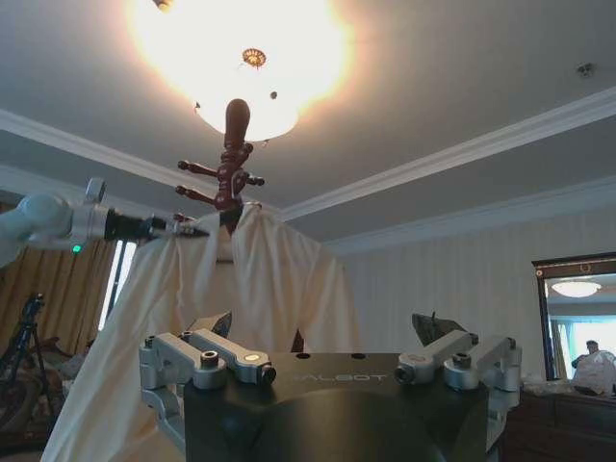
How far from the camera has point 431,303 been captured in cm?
396.6

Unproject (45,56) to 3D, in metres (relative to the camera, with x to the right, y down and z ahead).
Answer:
(-1.607, -1.099, 2.321)

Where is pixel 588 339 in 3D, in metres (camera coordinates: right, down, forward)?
(2.147, 0.806, 2.816)

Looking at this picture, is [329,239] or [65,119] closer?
[65,119]

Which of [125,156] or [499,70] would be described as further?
[125,156]

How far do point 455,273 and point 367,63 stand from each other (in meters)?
2.471

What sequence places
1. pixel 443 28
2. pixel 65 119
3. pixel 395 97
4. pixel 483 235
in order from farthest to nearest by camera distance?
pixel 483 235
pixel 65 119
pixel 395 97
pixel 443 28

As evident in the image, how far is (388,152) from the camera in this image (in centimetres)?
314.2

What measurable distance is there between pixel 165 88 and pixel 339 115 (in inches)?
47.72

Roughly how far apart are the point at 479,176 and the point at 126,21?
274.1 cm

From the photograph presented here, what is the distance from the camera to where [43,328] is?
13.729 feet

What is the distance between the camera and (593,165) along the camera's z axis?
9.172 feet

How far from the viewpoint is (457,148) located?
2.970m

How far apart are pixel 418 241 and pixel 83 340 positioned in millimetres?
4158

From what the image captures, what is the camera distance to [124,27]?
6.696 feet

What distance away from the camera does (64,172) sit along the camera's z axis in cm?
378.7

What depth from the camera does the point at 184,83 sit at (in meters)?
2.464

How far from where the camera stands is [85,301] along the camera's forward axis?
4.622 metres

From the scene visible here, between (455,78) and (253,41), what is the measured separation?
1209 mm

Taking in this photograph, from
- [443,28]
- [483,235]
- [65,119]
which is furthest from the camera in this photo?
[483,235]

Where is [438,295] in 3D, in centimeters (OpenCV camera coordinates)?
(140.5, 65.1, 393.1)

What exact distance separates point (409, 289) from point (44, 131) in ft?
12.626
